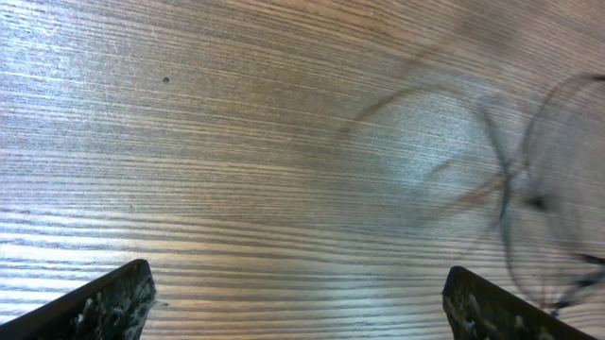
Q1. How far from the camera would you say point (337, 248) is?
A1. 8.5 inches.

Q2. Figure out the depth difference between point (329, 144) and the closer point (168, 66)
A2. 1.5 inches.

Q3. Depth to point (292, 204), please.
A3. 7.7 inches.

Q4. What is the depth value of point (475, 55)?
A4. 8.4 inches.

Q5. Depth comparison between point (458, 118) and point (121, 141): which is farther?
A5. Point (458, 118).

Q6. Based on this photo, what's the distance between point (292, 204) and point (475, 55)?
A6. 6.5 inches.

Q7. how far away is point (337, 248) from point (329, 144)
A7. 2.9 inches.

